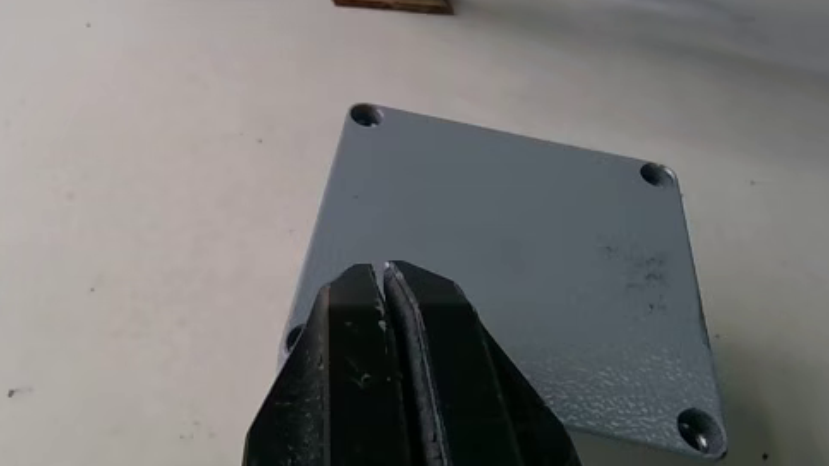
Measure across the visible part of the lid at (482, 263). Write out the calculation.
Real size ≈ 7.5 cm
Endpoints: (317, 222), (702, 319)
Apparent size = √((702 - 317)² + (319 - 222)²) = 397 px
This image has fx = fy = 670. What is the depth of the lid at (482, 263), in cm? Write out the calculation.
Distance = focal length · real size / apparent size = 670 · 7.5 / 397 = 12.7 cm
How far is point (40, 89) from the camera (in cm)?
23.3
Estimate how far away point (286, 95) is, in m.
0.242
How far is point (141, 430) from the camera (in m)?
0.159
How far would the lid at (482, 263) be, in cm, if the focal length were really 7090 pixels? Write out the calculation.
Distance = focal length · real size / apparent size = 7090 · 7.5 / 397 = 133.9 cm
